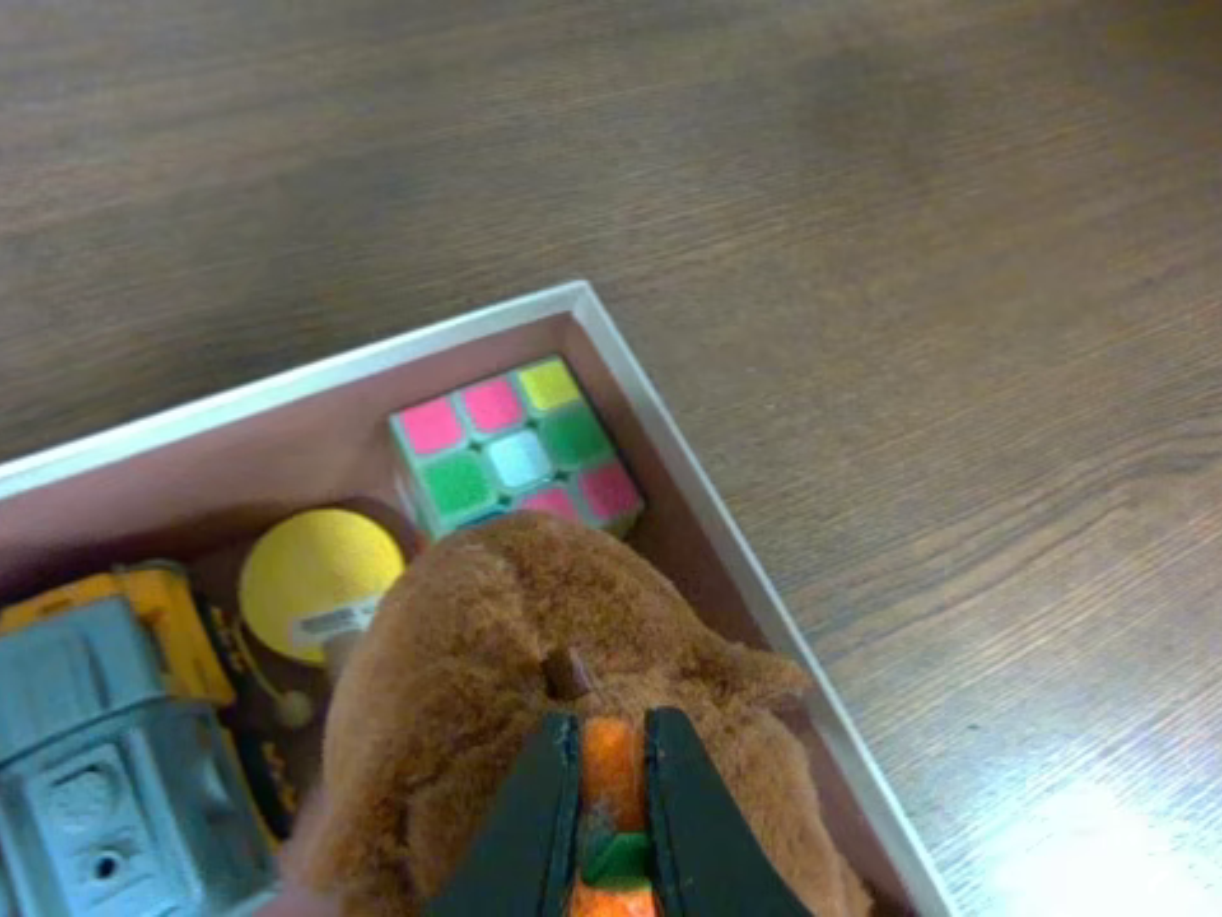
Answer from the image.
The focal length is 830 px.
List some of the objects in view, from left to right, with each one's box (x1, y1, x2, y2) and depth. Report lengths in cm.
1. yellow round object: [239, 509, 405, 665], 25.8 cm
2. colorful puzzle cube: [392, 357, 644, 537], 24.2 cm

